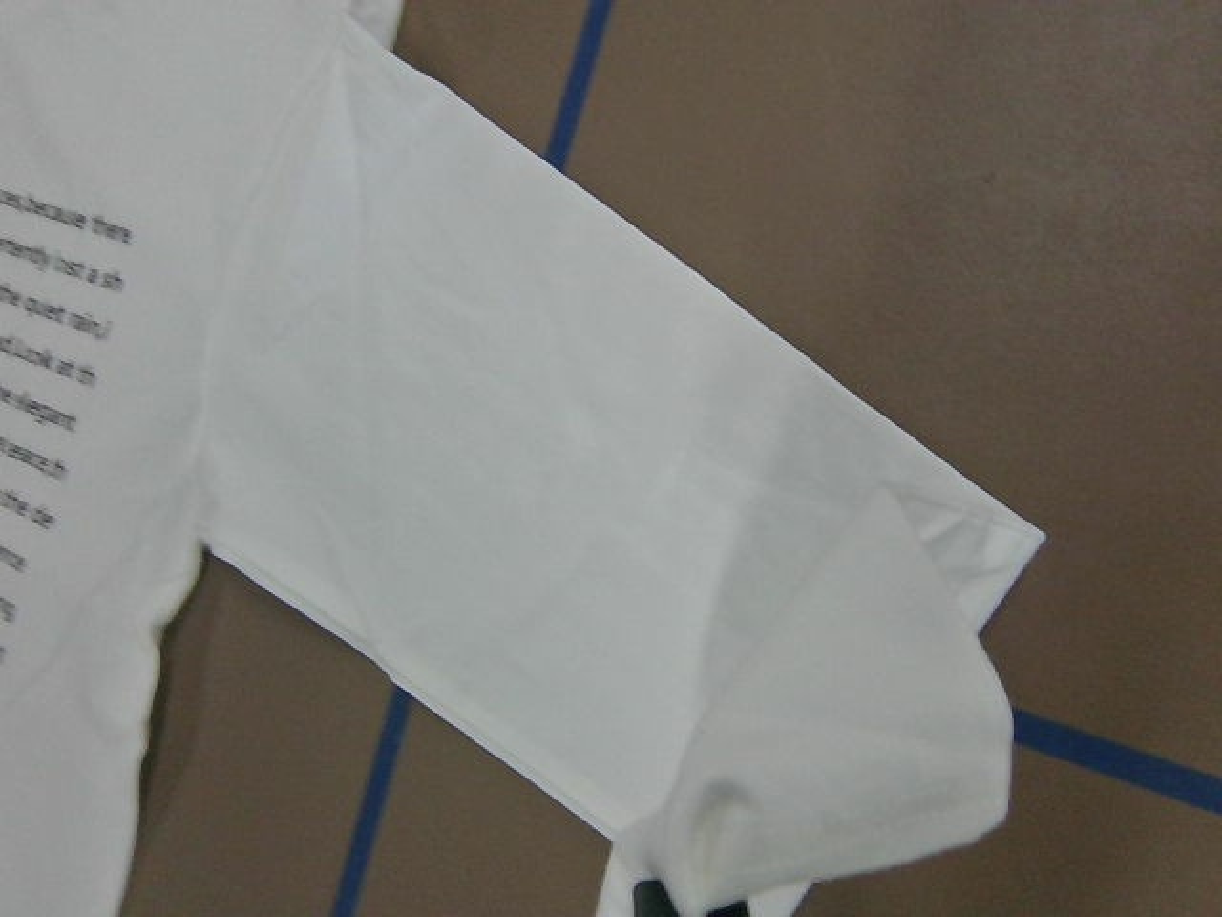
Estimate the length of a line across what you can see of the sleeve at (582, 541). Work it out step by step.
Real size ≈ 18.4 cm
Endpoints: (450, 719), (751, 318)
Size in the image = √((751 − 450)² + (719 − 318)²) = 501 px
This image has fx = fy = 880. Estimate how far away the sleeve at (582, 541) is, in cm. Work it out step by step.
Depth = focal length × real size / size in the image = 880 × 18.4 / 501 = 32.3 cm
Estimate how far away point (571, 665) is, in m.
0.317
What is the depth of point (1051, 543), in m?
0.271
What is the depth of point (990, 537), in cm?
27.6
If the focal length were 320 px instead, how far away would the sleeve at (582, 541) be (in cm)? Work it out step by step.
Depth = focal length × real size / size in the image = 320 × 18.4 / 501 = 11.8 cm
